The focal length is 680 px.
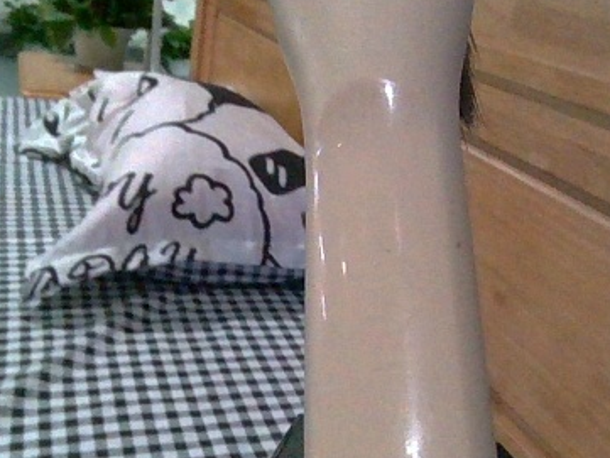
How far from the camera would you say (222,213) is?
29.57 inches

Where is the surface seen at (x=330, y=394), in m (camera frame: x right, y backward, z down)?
(0.003, -0.079, 0.020)

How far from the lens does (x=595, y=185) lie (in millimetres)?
507

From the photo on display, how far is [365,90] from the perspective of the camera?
0.099 meters

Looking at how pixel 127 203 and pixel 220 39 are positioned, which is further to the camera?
pixel 220 39

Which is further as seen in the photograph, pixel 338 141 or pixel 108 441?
pixel 108 441

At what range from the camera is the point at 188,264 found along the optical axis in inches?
29.68

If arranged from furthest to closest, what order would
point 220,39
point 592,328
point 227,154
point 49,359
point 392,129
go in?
point 220,39 > point 227,154 > point 49,359 > point 592,328 > point 392,129

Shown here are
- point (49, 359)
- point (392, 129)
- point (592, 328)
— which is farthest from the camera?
point (49, 359)

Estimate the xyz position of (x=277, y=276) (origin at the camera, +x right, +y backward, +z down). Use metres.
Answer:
(-0.032, -0.807, 0.057)

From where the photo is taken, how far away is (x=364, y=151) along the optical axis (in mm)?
94

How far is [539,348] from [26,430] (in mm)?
427

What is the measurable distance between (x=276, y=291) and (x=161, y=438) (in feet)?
1.028

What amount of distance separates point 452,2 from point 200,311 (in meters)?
0.681

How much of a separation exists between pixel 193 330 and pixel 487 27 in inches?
16.59

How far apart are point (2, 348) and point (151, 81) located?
444mm

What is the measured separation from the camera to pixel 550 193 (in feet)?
1.802

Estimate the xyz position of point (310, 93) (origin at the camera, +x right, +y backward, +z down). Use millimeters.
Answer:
(1, -105, -21)

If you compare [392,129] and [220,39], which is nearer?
[392,129]

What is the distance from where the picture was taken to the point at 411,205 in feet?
0.290

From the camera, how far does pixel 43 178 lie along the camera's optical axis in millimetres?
1053

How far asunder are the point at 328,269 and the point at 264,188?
0.693 meters

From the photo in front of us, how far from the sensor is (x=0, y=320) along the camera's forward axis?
684 mm
